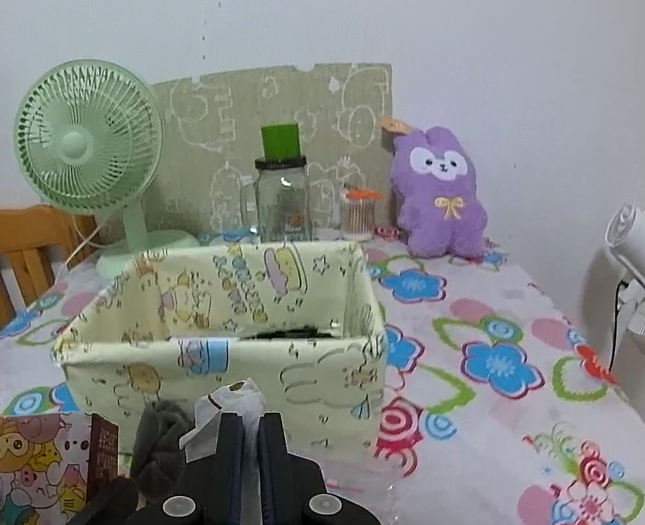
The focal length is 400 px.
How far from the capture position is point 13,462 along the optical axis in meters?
0.096

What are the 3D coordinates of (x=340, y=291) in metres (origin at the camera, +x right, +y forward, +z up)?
(0.015, 0.348, -0.025)

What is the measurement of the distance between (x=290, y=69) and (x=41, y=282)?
65.2 centimetres

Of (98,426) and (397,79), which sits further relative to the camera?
(397,79)

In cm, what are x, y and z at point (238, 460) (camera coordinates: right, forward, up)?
(-1.9, 8.7, -4.7)

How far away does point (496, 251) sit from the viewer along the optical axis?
590mm

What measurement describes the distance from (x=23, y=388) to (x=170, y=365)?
9.39 inches

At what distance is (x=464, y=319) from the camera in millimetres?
408

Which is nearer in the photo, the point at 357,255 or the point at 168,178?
the point at 357,255

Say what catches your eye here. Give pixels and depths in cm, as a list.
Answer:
- dark grey sock (159,445): 17.7 cm
- purple plush (441,196): 55.8 cm
- green fan (87,150): 42.3 cm
- green lid (280,142): 52.9 cm
- floral sheet (514,432): 25.8 cm

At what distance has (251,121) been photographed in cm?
64.3

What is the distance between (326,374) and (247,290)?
0.160 m

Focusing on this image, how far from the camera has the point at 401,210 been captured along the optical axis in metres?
0.594

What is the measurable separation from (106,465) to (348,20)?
0.673m

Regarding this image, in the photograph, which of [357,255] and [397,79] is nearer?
[357,255]

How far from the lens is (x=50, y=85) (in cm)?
39.2

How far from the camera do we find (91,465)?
0.105 meters

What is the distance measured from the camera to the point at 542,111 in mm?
627
